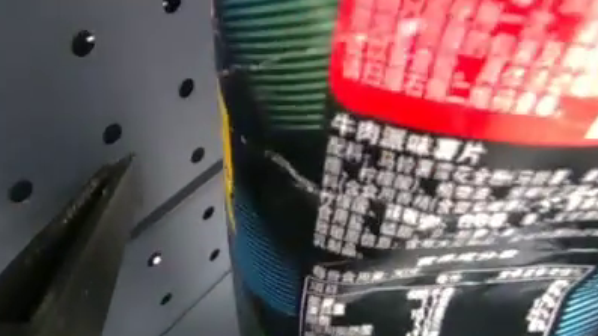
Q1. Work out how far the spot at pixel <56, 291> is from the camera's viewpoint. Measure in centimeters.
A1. approx. 8.2 cm

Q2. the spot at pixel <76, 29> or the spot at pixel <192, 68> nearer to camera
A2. the spot at pixel <76, 29>

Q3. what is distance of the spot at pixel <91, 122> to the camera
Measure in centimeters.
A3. approx. 11.8 cm

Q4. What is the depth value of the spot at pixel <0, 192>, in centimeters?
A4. approx. 10.6 cm

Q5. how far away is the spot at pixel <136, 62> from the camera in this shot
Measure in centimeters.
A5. approx. 12.1 cm

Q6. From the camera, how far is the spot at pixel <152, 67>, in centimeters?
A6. approx. 12.6 cm

